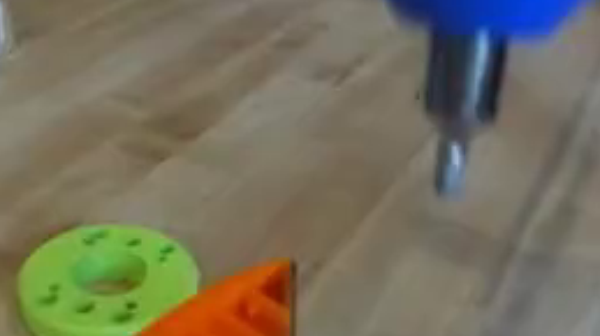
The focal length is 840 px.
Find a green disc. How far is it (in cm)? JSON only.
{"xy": [107, 274], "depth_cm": 44.5}
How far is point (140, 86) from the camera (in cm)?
65.3
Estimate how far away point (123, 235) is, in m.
0.46
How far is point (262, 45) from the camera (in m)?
0.74
